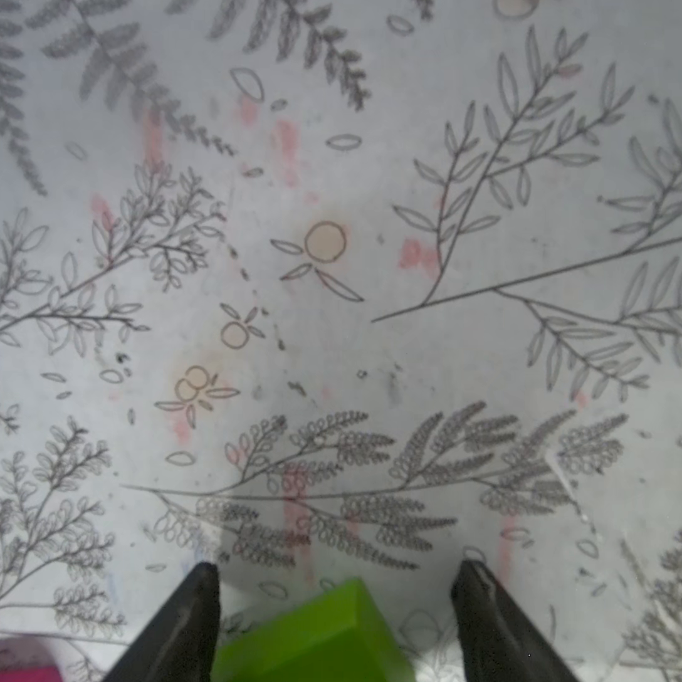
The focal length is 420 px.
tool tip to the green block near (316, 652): 0.5 inches
